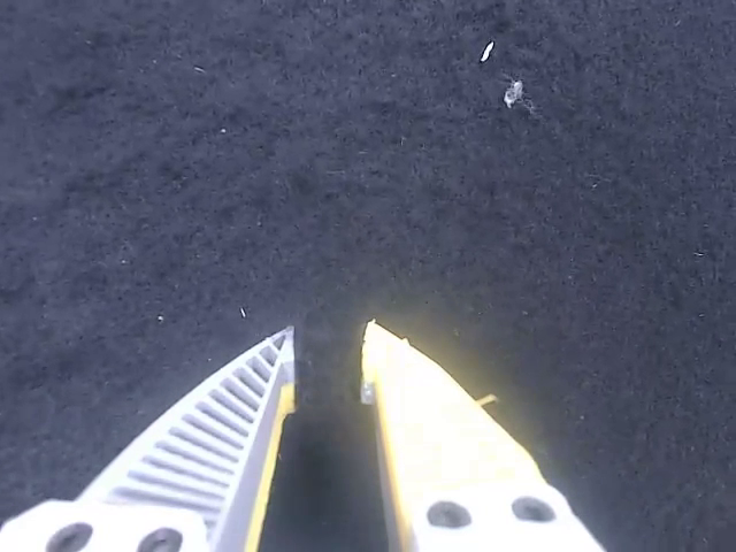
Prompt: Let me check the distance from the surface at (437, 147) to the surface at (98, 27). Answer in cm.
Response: approx. 10.6 centimetres

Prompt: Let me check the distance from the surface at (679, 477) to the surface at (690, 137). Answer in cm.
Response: approx. 12.2 centimetres

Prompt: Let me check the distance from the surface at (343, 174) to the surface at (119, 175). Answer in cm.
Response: approx. 6.4 centimetres

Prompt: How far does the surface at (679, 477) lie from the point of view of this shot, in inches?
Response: approx. 7.0 inches

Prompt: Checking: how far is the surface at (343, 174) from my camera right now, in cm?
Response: approx. 16.1 centimetres

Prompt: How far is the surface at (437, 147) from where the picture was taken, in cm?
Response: approx. 17.0 centimetres

